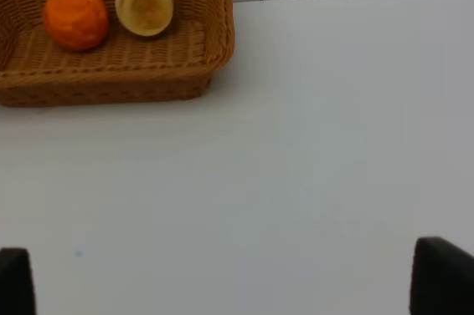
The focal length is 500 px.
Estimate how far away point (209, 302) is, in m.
0.376
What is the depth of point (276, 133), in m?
0.496
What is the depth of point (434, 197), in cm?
42.9
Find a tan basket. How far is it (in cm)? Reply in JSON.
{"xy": [89, 91], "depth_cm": 51.1}
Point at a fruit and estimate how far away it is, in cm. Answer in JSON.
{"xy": [144, 5], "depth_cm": 56.2}
